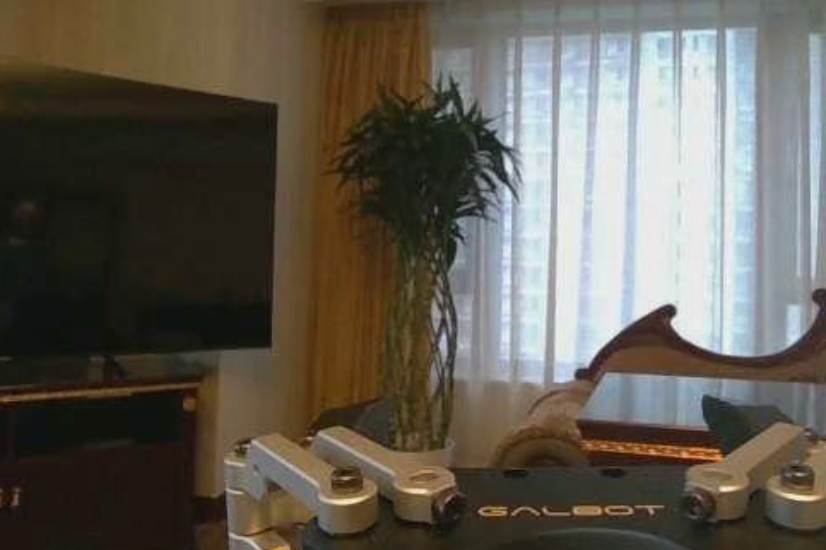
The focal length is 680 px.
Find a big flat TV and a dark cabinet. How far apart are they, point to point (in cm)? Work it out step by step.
Big flat TV: pixel (110, 221), depth ≈ 218.4 cm
Dark cabinet: pixel (67, 492), depth ≈ 202.6 cm
Offset across the image ≈ 83.5 cm
Depth offset = 218.4 − 202.6 = 15.8 cm
Total distance = √(offset across the image² + depth offset²) = √(83.5² + 15.8²) = 85.0 cm
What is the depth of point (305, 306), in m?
3.242
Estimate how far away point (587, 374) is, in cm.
253.8
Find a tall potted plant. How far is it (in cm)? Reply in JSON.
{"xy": [418, 248], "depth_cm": 255.9}
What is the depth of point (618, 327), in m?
3.127
